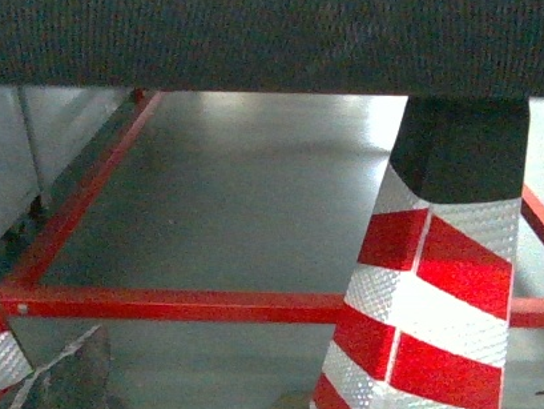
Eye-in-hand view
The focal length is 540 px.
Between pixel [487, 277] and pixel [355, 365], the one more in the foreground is pixel [487, 277].
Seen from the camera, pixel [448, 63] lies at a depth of 13.3 cm.
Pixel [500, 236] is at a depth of 50.4 cm.
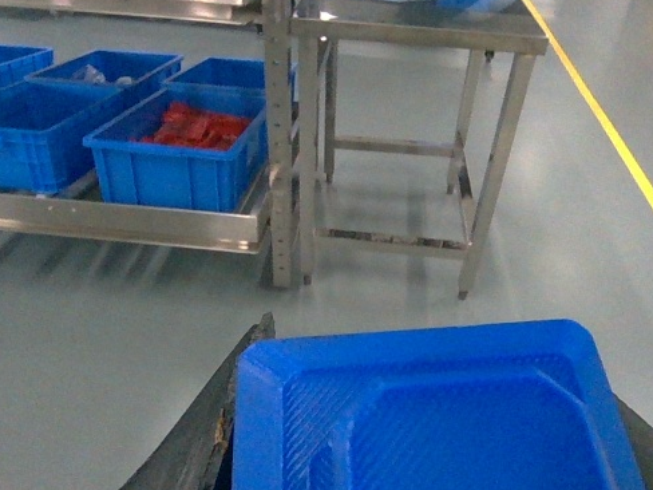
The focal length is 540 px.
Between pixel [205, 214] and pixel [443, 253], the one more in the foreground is pixel [205, 214].
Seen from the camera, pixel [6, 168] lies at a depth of 132.3 cm.
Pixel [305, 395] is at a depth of 6.6 cm.
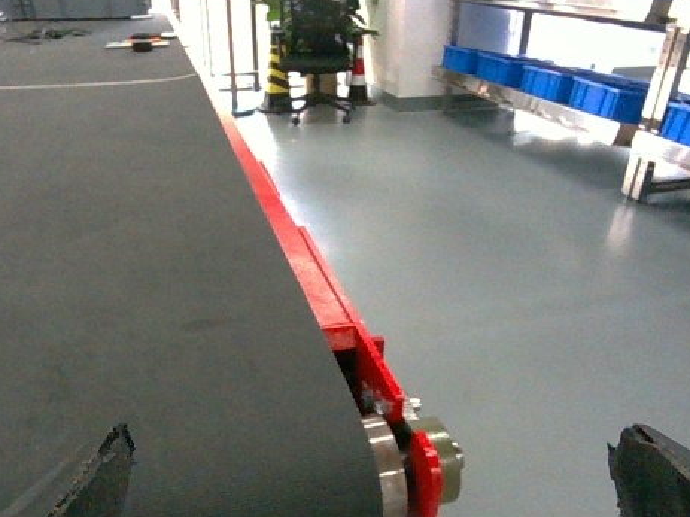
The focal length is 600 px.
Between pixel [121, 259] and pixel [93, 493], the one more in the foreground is pixel [93, 493].
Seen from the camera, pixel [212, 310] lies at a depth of 54.4 cm.
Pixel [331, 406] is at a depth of 43.1 cm.
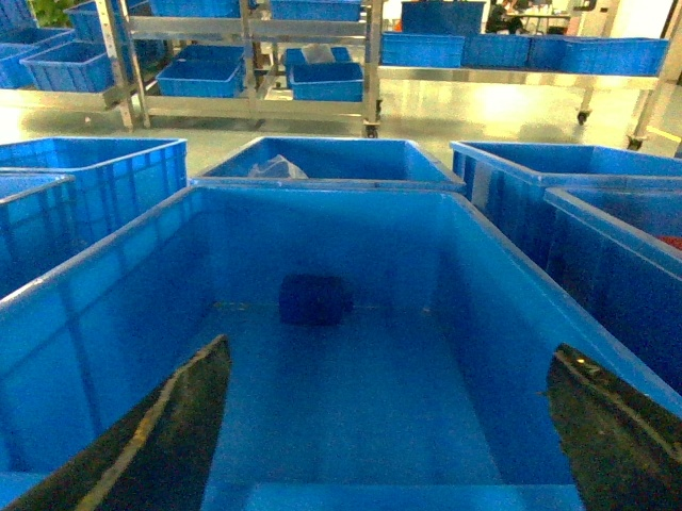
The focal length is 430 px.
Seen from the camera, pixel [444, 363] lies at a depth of 45.3 cm.
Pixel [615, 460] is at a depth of 7.7 cm.
